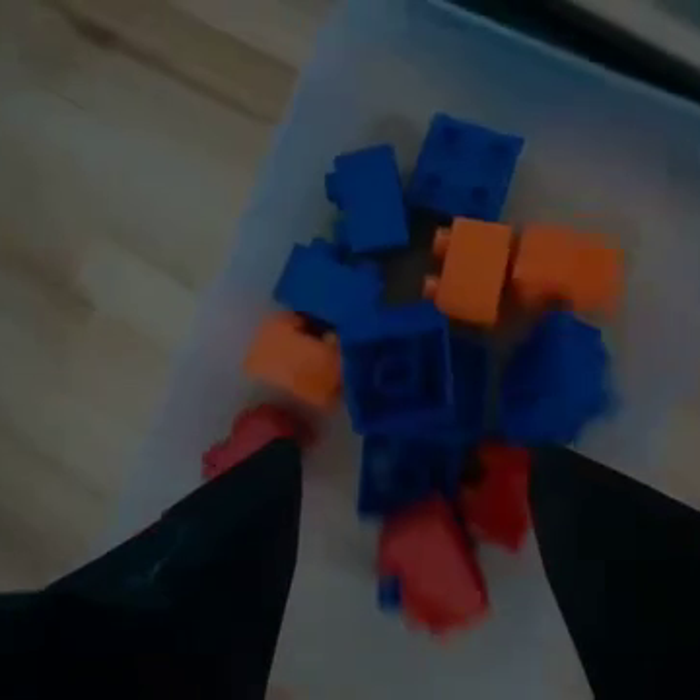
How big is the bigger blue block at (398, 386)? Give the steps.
Physical span ~ 3.8 cm
Opposite edges: (392, 309), (403, 432)
Apparent span = sqrt((403 - 392)**2 + (432 - 309)**2) = 123 px
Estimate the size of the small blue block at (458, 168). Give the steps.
Physical span ~ 3.1 cm
Opposite edges: (419, 156), (508, 185)
Apparent span = sqrt((508 - 419)**2 + (185 - 156)**2) = 94 px
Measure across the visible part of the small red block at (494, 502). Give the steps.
Physical span ~ 3.1 cm
Opposite edges: (494, 444), (494, 543)
Apparent span = 543 - 444 = 99 px
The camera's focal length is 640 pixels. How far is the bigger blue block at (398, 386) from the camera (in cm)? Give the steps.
Depth = focal length * physical span / apparent span = 640 * 3.8 / 123 = 19.8 cm
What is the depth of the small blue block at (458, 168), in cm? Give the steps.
Depth = focal length * physical span / apparent span = 640 * 3.1 / 94 = 21.1 cm
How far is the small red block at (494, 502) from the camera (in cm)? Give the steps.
Depth = focal length * physical span / apparent span = 640 * 3.1 / 99 = 20.0 cm
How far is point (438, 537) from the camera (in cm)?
18.0
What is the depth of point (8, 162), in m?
0.250
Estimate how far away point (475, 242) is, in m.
0.198
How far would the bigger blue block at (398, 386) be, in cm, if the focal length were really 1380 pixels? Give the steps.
Depth = focal length * physical span / apparent span = 1380 * 3.8 / 123 = 42.6 cm
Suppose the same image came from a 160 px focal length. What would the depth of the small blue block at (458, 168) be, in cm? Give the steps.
Depth = focal length * physical span / apparent span = 160 * 3.1 / 94 = 5.3 cm
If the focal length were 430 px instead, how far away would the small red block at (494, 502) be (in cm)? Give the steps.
Depth = focal length * physical span / apparent span = 430 * 3.1 / 99 = 13.5 cm
